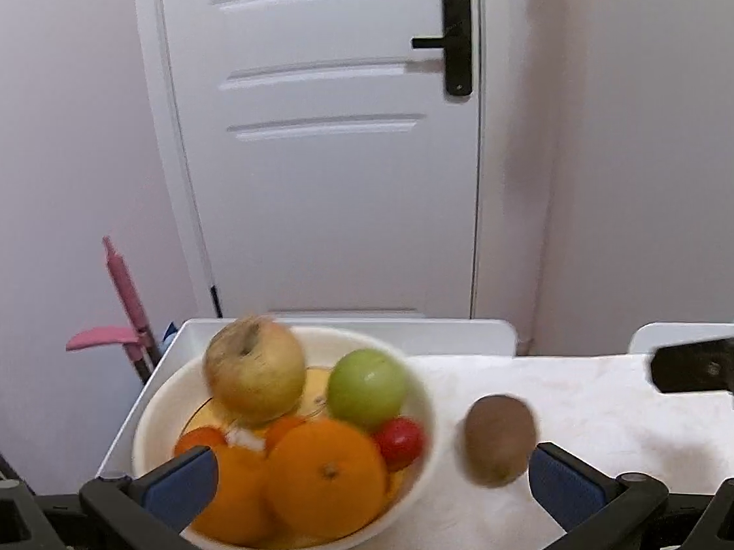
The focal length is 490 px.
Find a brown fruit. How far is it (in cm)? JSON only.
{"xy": [254, 364], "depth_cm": 30.8}
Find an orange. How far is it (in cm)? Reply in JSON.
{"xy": [327, 473], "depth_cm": 22.7}
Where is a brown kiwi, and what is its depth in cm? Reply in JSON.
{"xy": [501, 435], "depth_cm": 29.5}
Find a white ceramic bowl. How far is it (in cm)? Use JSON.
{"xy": [185, 391], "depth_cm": 34.3}
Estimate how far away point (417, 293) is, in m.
1.399
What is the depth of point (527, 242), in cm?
127.2
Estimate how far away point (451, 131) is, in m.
1.107
